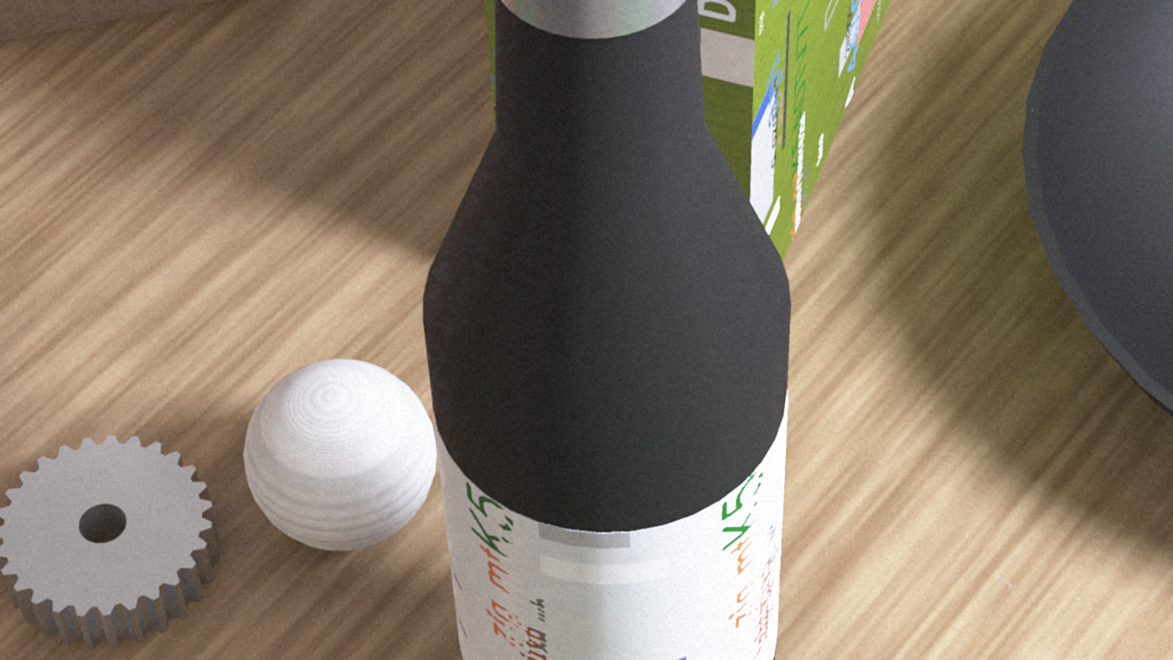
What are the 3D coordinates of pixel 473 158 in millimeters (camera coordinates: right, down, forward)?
(-26, -40, 669)

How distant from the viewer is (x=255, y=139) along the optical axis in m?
0.68

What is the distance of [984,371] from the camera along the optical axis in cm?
62.6

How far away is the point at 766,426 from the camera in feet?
1.52

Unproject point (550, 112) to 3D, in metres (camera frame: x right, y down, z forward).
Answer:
(-0.005, -0.031, 0.409)

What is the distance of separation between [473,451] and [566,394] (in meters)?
0.03

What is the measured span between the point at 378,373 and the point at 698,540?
0.434 feet

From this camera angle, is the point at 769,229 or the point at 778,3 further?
the point at 769,229

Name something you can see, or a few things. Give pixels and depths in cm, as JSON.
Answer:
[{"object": "gear", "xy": [121, 569], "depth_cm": 58.4}]

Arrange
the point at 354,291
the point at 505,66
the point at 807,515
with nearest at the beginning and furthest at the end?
1. the point at 505,66
2. the point at 807,515
3. the point at 354,291

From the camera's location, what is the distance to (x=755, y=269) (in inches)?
17.60

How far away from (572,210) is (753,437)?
60mm

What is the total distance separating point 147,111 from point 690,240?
28.1 cm

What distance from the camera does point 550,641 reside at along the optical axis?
49.2 cm

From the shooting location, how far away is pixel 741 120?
0.57 meters

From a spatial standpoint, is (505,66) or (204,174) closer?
(505,66)

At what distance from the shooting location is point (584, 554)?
468mm

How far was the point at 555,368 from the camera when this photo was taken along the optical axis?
0.44 meters
